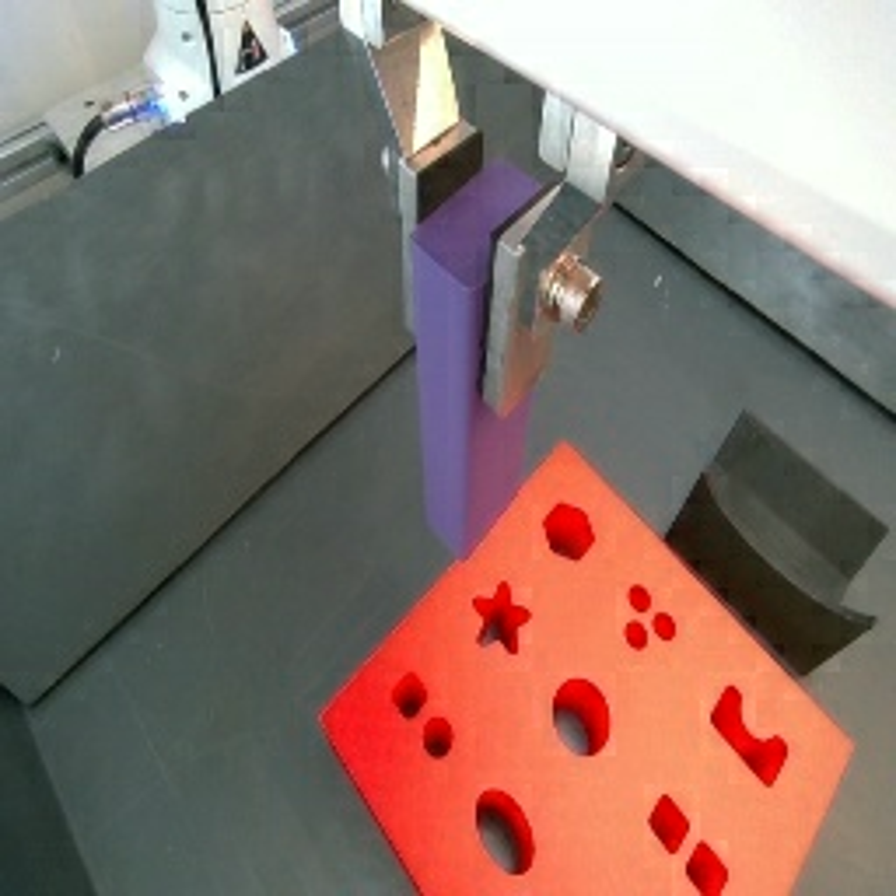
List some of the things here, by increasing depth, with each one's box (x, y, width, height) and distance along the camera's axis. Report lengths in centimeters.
- red board with holes: [322, 444, 528, 452]; 36.6 cm
- black curved block: [665, 413, 221, 263]; 43.7 cm

